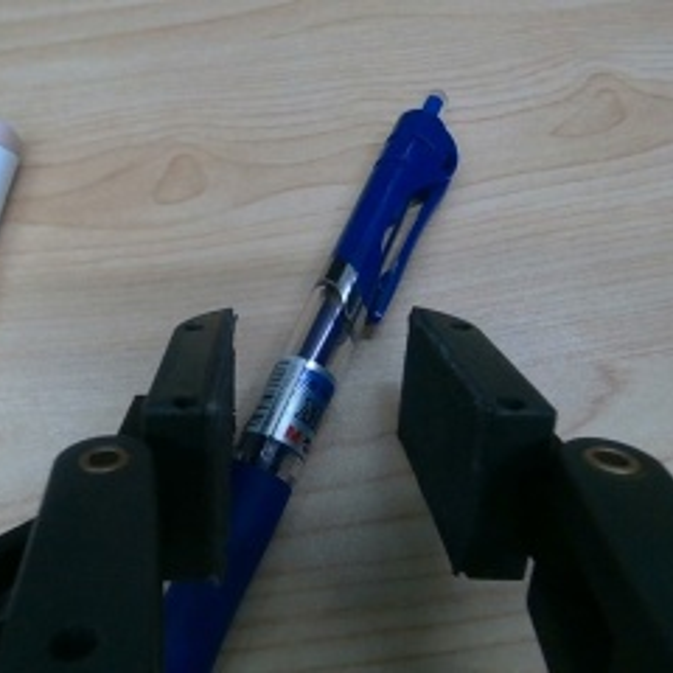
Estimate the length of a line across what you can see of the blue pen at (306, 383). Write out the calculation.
True size: about 1.0 cm
Endpoints: (276, 369), (329, 395)
Size in pixels = sqrt((329 - 276)^2 + (395 - 369)^2) = 59 px
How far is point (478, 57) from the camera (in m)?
0.153
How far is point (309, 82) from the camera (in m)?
0.152
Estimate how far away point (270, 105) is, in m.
0.150
